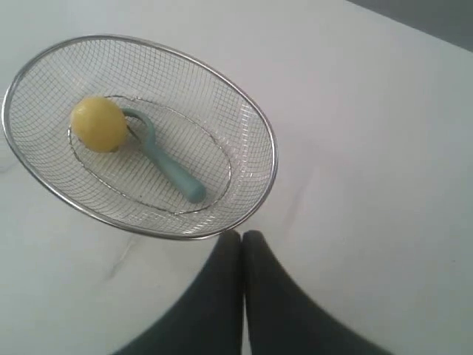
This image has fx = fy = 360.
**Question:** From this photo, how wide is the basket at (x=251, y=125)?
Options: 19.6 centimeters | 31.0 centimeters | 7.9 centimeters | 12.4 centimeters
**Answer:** 31.0 centimeters

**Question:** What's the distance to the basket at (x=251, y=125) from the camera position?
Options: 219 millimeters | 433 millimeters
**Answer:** 433 millimeters

